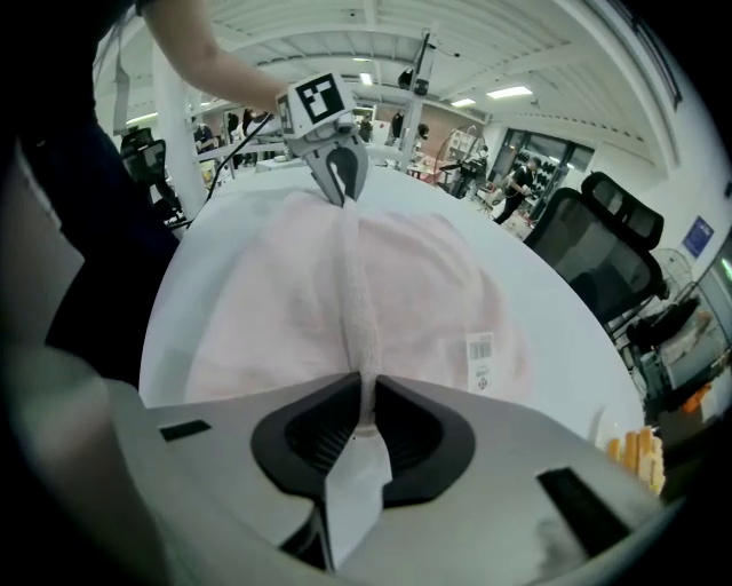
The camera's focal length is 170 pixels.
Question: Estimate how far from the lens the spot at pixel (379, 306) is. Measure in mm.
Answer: About 156 mm.

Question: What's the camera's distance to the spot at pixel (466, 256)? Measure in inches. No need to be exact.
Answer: About 9 in.

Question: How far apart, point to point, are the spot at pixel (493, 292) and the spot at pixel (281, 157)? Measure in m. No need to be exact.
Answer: About 3.14 m.

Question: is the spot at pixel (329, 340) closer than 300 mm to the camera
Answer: Yes.

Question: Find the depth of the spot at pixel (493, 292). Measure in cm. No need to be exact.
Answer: About 19 cm.

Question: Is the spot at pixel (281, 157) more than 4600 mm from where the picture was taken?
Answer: No.

